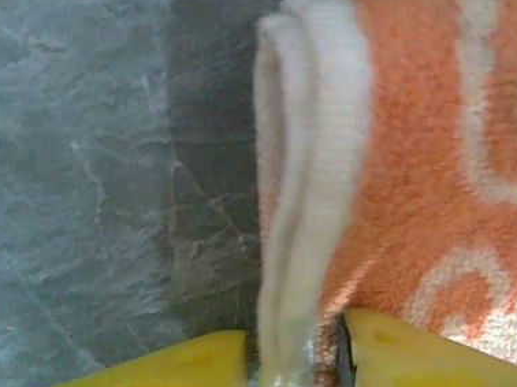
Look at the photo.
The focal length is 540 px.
[request] How far off are the gripper fingertips from the towel seen at [493, 152] in cm? Answer in JSON.
[reply] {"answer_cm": 4.6}
